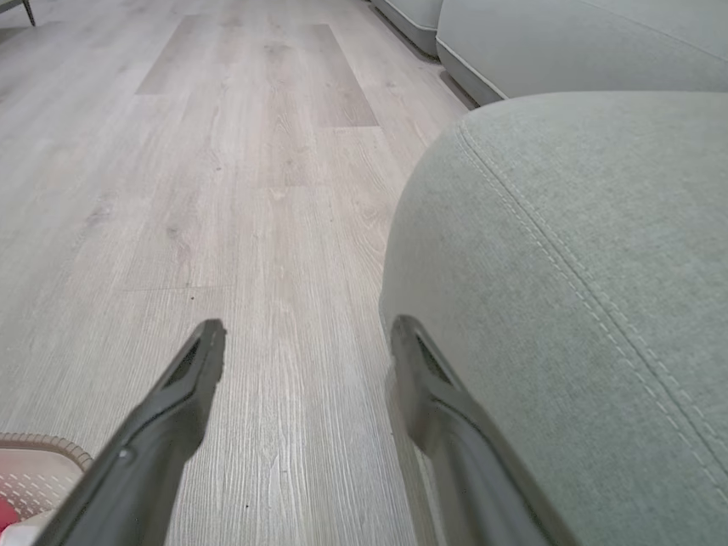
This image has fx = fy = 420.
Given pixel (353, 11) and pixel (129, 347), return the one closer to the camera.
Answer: Weighing pixel (353, 11) against pixel (129, 347) for camera distance, the nearer is pixel (129, 347).
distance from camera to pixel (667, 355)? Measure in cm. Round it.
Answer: The camera's distance to pixel (667, 355) comes out to 18 centimeters.
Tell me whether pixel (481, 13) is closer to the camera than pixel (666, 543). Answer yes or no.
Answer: No
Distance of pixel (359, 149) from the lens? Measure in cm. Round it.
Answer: The scene depth at pixel (359, 149) is 109 centimeters.
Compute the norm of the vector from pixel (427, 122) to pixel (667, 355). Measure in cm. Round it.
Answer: distance from pixel (427, 122) to pixel (667, 355) is roughly 115 centimeters
